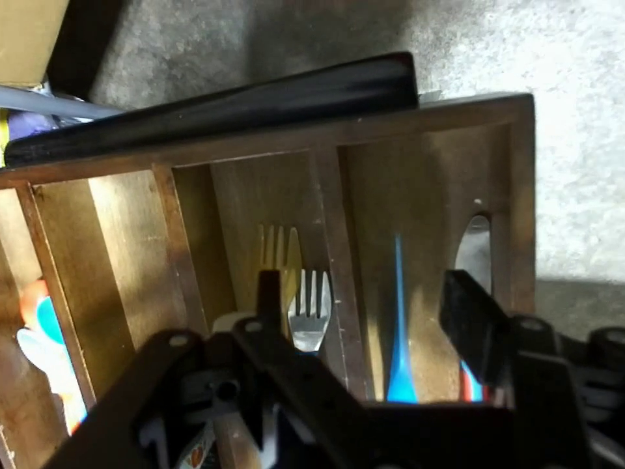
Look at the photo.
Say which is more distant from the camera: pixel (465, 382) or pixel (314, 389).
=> Pixel (465, 382).
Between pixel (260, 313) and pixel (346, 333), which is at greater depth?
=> Pixel (346, 333).
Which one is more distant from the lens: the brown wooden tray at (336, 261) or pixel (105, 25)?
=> Pixel (105, 25).
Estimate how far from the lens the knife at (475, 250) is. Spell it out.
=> Two hundred seventeen millimetres.
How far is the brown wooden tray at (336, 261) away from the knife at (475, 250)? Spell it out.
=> Sixty-seven millimetres.
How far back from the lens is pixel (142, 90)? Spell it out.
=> Nine hundred forty-seven millimetres.
